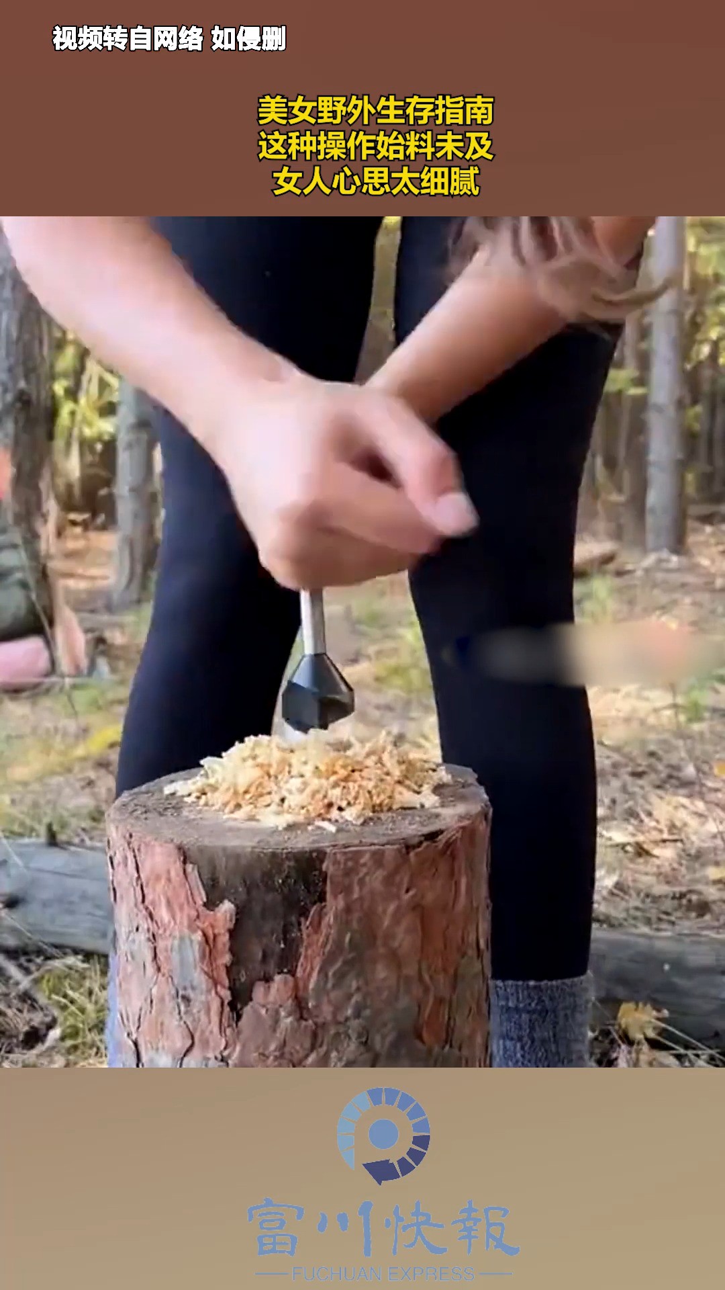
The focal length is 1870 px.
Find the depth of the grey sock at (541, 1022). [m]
1.10 m
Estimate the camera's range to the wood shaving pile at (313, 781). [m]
0.97 m
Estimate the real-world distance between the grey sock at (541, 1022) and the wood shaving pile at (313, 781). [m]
0.24 m
